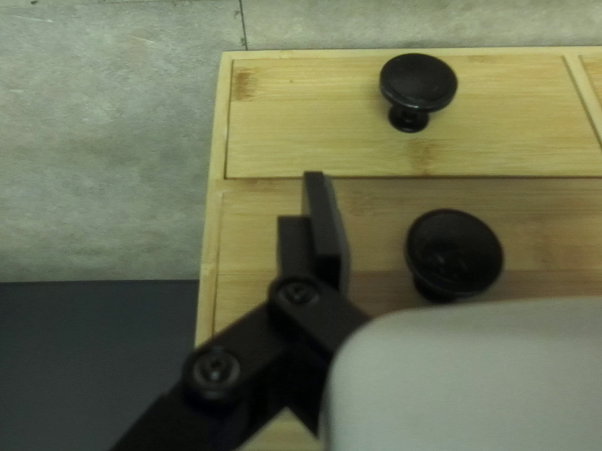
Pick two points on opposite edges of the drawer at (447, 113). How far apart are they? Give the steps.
Actual span ≈ 15.6 cm
Endpoints: (227, 114), (586, 113)
Span in pixels = √((586 − 227)² + (114 − 113)²) = 359 px
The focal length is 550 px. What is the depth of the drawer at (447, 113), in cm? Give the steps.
Depth = focal length × actual span / span in pixels = 550 × 15.6 / 359 = 23.9 cm
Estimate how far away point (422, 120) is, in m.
0.235
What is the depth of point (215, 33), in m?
0.265
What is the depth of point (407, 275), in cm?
19.6
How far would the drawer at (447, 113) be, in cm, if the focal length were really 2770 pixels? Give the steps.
Depth = focal length × actual span / span in pixels = 2770 × 15.6 / 359 = 120.4 cm
